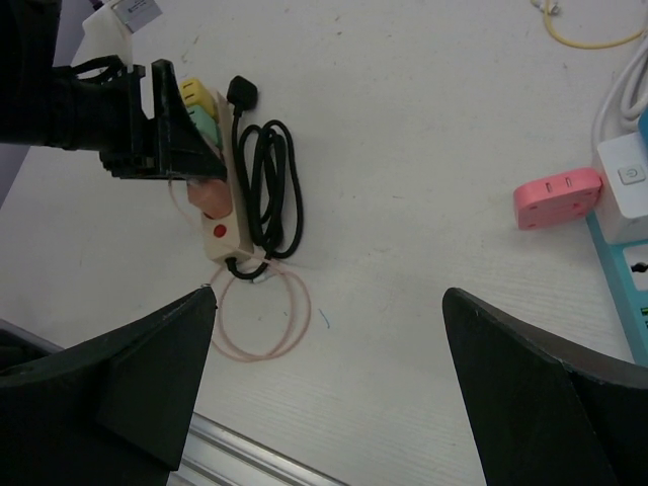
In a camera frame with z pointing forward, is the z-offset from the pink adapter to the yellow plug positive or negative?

positive

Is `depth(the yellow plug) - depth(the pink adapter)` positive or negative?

positive

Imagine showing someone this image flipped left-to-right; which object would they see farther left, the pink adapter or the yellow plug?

the pink adapter

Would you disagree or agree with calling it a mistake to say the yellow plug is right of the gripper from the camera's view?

agree

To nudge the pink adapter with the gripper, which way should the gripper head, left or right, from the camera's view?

right

